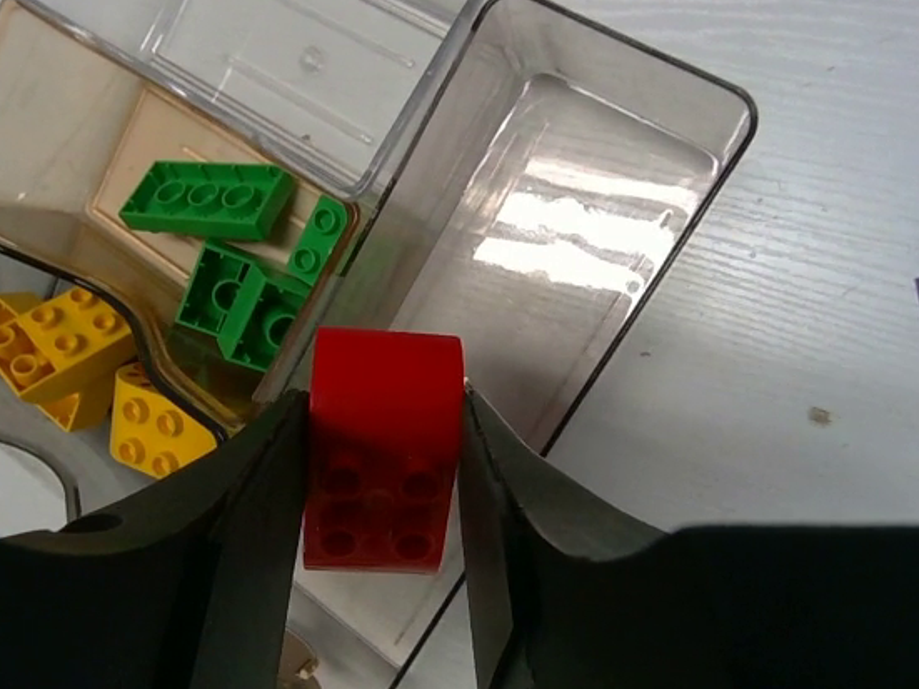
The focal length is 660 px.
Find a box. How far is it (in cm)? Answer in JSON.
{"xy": [624, 42], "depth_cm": 17.0}
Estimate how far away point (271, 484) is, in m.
0.102
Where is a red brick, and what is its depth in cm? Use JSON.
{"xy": [386, 459], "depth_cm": 13.8}
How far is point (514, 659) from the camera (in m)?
0.066
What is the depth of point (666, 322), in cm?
21.7
